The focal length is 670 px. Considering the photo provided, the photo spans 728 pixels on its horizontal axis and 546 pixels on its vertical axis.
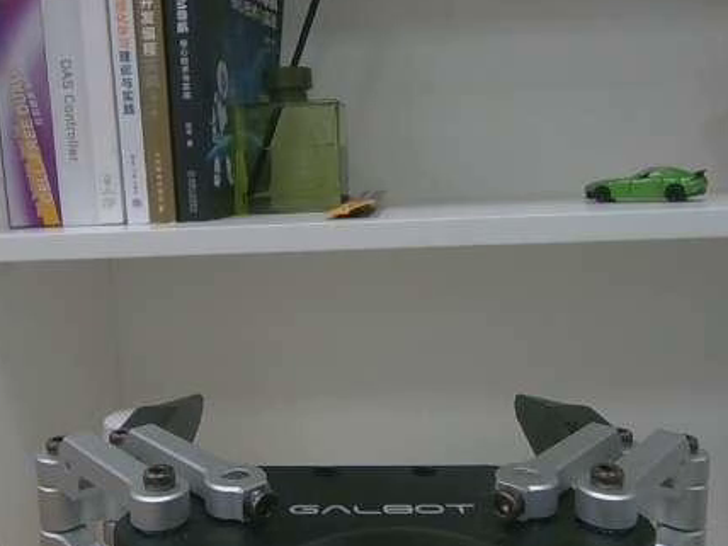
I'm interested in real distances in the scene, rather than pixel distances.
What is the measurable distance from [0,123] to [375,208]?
289 millimetres

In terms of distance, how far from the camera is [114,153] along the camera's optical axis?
0.476 metres

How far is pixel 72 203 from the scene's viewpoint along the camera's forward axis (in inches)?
19.19

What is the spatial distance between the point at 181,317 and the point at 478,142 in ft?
1.138

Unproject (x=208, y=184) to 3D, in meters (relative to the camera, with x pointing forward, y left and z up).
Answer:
(0.484, 0.115, 0.065)

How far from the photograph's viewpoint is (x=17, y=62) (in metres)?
0.474

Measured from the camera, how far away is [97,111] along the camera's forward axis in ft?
1.548

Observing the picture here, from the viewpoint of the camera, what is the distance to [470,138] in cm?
64.7

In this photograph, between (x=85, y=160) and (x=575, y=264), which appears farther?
(x=575, y=264)

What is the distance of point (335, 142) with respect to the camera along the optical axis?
0.527 m

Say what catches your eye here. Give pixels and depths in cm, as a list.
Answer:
- green toy car [645,182]: 48.5 cm

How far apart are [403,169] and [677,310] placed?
299 millimetres

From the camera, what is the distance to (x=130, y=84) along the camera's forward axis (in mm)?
467

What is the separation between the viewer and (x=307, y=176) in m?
0.532

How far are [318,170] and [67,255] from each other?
201 mm

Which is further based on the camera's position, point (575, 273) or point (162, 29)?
point (575, 273)

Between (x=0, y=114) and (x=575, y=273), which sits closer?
(x=0, y=114)

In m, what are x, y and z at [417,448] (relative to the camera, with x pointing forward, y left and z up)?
(0.697, -0.054, -0.180)
